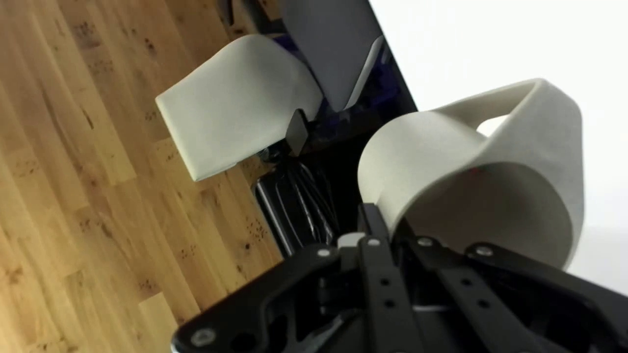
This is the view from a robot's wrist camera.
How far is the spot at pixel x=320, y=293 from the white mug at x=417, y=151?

3.1 inches

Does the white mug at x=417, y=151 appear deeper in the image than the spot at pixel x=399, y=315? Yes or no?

yes

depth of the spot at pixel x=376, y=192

6.6 inches

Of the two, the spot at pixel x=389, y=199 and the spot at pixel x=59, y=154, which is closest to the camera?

the spot at pixel x=389, y=199

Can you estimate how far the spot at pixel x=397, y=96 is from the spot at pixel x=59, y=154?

64.1 inches

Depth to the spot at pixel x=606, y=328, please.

3.5 inches

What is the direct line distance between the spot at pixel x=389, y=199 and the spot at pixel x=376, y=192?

0.6 inches

